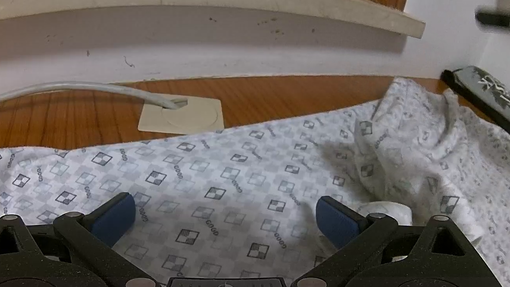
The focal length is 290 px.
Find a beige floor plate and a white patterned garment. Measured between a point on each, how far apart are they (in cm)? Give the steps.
Beige floor plate: pixel (200, 116), depth ≈ 24.2 cm
White patterned garment: pixel (224, 202), depth ≈ 16.3 cm
Gap in the image plane ≈ 5.6 cm
Depth gap = 24.2 - 16.3 = 7.9 cm
Distance = √(gap in the image plane² + depth gap²) = √(5.6² + 7.9²) = 9.7 cm
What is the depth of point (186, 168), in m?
0.177
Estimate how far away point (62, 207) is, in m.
0.135
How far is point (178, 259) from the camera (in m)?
0.129
